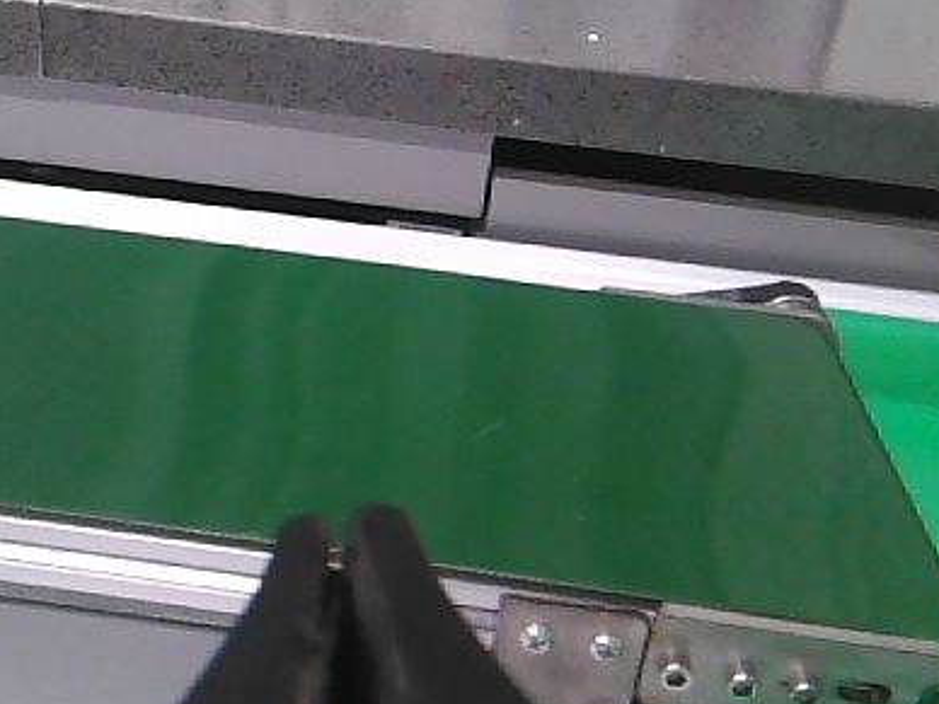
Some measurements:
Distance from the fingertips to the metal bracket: 17.8 centimetres.
